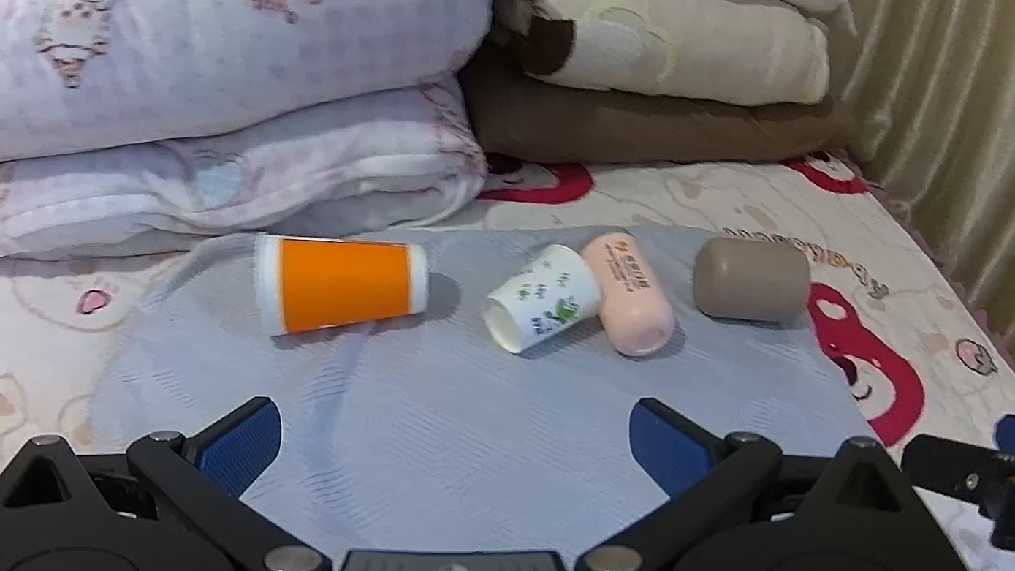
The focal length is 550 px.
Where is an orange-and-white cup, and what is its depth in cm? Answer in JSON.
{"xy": [340, 283], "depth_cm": 42.9}
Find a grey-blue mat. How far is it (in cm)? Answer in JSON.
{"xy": [443, 410], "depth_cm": 41.1}
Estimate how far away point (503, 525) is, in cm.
34.2
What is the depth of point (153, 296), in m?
0.486
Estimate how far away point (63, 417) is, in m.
0.387
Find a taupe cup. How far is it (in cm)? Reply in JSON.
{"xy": [750, 280], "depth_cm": 45.1}
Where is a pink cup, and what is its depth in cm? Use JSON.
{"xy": [628, 294], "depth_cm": 43.3}
